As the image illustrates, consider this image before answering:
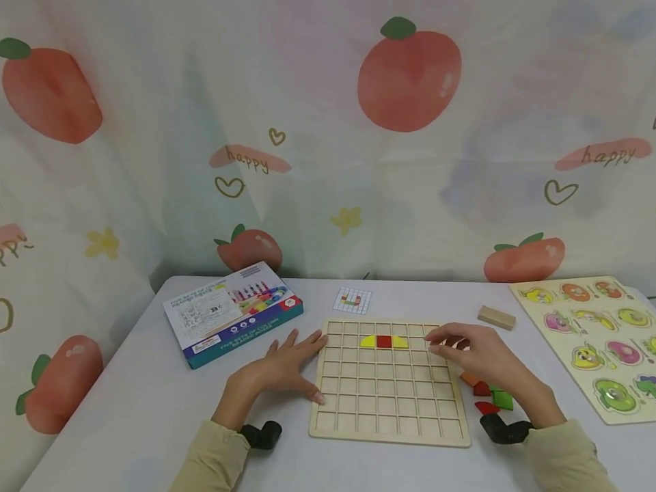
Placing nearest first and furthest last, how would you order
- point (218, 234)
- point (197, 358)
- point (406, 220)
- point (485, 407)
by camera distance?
point (485, 407), point (197, 358), point (406, 220), point (218, 234)

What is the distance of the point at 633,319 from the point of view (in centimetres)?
59.3

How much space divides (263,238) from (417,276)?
1.160 ft

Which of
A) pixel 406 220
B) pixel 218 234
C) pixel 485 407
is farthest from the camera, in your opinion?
pixel 218 234

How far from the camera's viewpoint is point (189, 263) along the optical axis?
2.493 ft

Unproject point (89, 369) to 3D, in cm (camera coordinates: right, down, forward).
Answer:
(-40.1, 23.1, 56.2)

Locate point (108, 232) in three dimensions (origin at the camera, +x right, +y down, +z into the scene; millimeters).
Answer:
(-411, -28, 623)

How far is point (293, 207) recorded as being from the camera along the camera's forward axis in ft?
2.083

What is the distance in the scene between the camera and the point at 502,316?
60.3 cm

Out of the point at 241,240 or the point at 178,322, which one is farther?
the point at 241,240

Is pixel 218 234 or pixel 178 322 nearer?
pixel 178 322

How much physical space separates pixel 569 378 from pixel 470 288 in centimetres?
23.1

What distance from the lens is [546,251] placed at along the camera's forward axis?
0.657m

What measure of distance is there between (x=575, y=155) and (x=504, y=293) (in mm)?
304

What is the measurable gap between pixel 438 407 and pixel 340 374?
0.515 ft

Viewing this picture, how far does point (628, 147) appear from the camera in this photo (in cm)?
51.3

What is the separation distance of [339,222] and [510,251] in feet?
1.164

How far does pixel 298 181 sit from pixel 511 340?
487mm

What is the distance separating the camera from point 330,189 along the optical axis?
0.587 meters

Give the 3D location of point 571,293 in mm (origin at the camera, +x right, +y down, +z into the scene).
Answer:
(485, 106, 648)

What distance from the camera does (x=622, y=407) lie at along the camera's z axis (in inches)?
18.52

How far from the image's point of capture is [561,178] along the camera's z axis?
54.7 cm

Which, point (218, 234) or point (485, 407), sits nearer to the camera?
point (485, 407)
